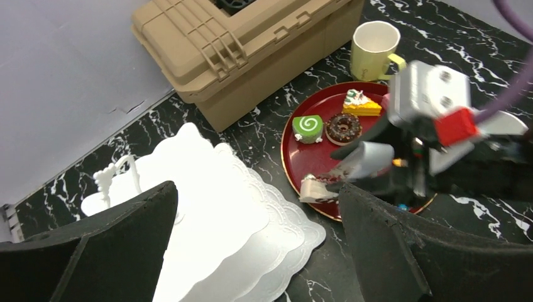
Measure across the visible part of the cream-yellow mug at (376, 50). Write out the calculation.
True size ≈ 11.2 cm
Edge pixels: (374, 21), (379, 79)
Size in the image = √((379 − 374)² + (79 − 21)²) = 58 px
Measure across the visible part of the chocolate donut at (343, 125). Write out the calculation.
True size ≈ 6.8 cm
Edge pixels: (327, 136), (358, 120)
Size in the image = √((358 − 327)² + (136 − 120)²) = 35 px
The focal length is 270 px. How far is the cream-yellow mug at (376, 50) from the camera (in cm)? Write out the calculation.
Distance from the camera = focal length × true size / size in the image = 270 × 11.2 / 58 = 52.1 cm
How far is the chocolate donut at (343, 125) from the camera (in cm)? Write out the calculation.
Distance from the camera = focal length × true size / size in the image = 270 × 6.8 / 35 = 52.5 cm
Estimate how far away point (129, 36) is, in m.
0.56
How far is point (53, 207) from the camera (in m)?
0.60
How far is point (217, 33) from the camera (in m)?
0.43
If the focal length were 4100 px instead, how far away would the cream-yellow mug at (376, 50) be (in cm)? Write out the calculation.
Distance from the camera = focal length × true size / size in the image = 4100 × 11.2 / 58 = 791.7 cm
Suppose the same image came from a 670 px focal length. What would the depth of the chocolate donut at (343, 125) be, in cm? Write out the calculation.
Distance from the camera = focal length × true size / size in the image = 670 × 6.8 / 35 = 130.2 cm
